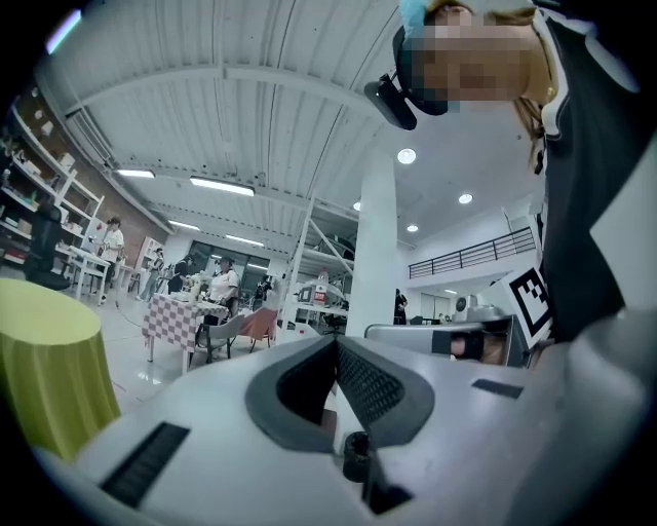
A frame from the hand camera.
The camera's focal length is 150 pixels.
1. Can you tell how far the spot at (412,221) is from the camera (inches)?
249.4 in
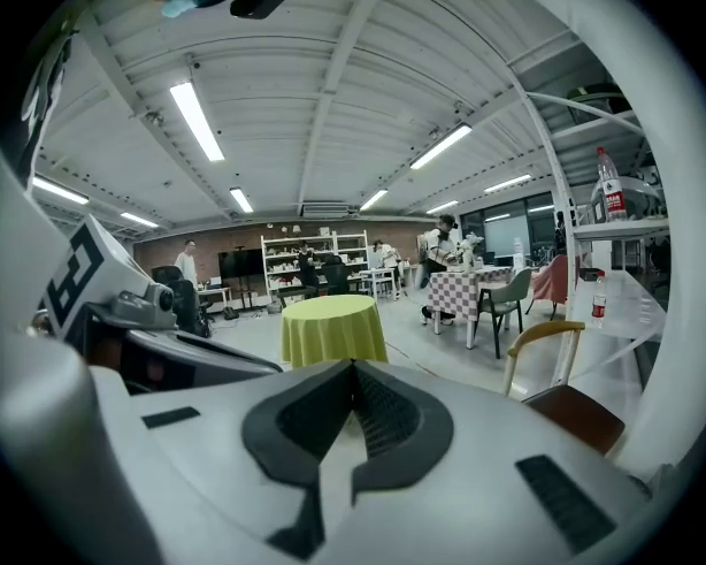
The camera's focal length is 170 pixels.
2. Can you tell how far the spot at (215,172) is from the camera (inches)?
88.1 in
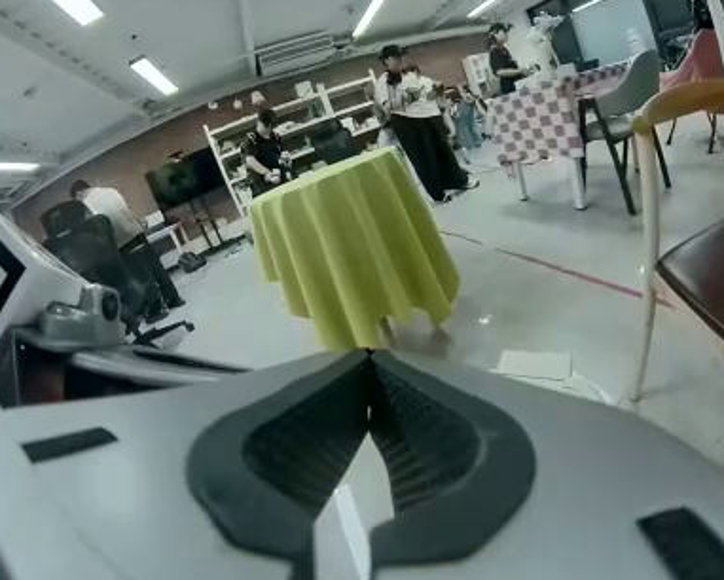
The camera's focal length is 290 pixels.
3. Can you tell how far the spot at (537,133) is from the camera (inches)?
52.0 in
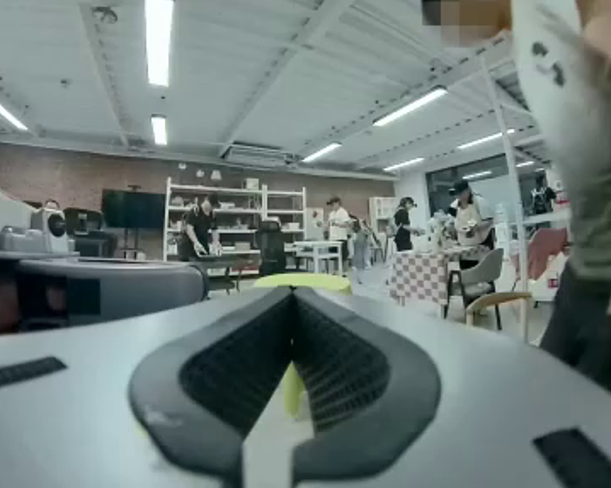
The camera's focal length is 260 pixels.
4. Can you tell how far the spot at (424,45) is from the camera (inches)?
79.2 in
